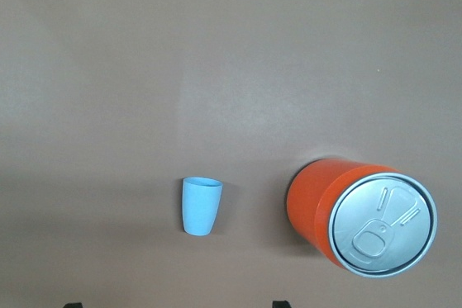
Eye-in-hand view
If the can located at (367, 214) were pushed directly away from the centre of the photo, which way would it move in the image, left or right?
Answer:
right
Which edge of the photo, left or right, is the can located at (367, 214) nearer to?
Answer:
right
